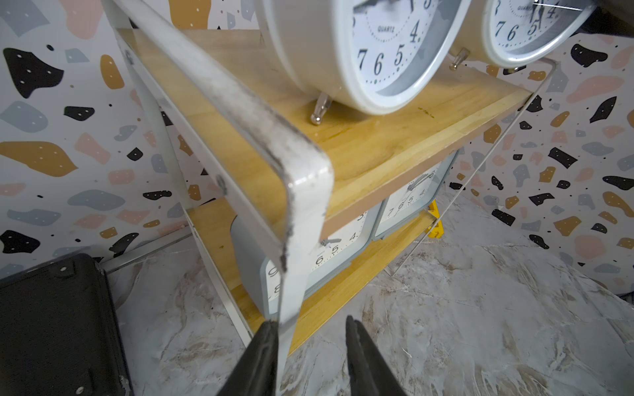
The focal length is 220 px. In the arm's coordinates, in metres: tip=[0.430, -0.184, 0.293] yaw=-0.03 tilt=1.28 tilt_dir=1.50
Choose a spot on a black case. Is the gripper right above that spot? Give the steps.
Black case: at (60, 340)
Where the gripper would land: below the picture
Error right in the picture ≈ -0.264 m
Error up in the picture ≈ 0.050 m
Picture right, in the arm's axes = (cos(yaw), sin(yaw)) = (cos(-0.03), sin(-0.03)) = (1.000, -0.030)
Picture up, in the arm's axes = (-sin(yaw), cos(yaw)) = (0.030, 1.000)
Move = error right × picture right + error up × picture up = -0.264 × (1.000, -0.030) + 0.050 × (0.030, 1.000) = (-0.263, 0.058) m
New position = tip + move = (0.430, -0.184) + (-0.263, 0.058) = (0.167, -0.126) m
Distance to move = √((-0.263)² + 0.058²) = 0.269 m
Lined up (within 0.02 m)? 0.269 ≥ 0.02, so no
